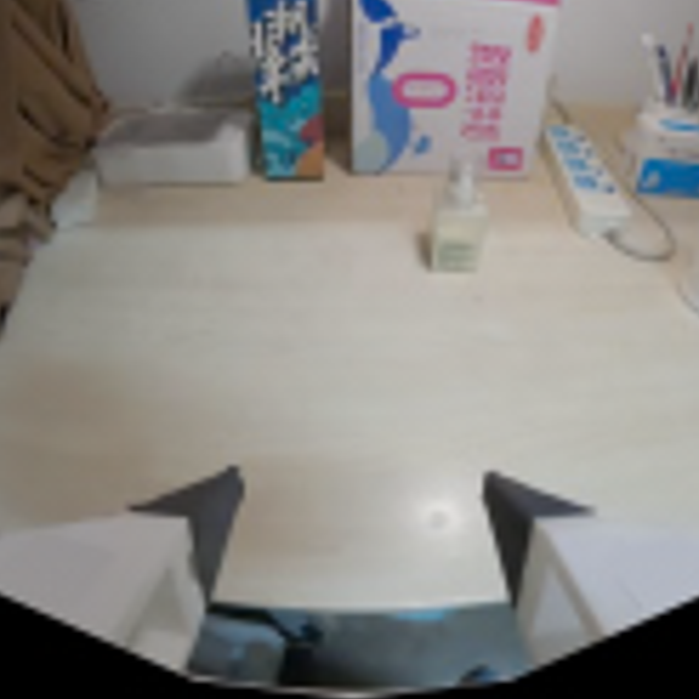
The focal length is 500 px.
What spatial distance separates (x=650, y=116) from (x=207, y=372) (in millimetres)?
585

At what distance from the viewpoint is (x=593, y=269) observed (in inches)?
18.16

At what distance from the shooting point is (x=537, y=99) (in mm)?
475

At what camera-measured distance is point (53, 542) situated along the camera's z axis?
0.276 ft

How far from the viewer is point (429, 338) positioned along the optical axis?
41.5 cm

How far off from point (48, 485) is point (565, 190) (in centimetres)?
59.8

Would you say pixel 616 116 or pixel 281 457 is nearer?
pixel 281 457

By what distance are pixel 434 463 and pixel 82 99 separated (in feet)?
1.73

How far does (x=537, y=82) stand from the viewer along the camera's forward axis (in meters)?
0.46

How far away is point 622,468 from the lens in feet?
1.08

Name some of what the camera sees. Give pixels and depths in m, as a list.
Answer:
- small bottle (457, 218): 0.416 m
- desk (286, 383): 0.388 m

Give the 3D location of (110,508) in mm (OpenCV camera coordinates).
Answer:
(-168, 122, 316)

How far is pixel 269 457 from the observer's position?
34.8 centimetres

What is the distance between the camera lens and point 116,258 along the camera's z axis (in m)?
0.48

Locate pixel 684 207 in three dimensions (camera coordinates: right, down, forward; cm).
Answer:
(44.8, -16.7, 53.2)

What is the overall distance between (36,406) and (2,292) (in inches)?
5.97

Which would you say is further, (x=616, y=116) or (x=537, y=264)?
(x=616, y=116)

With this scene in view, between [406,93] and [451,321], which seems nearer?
[451,321]
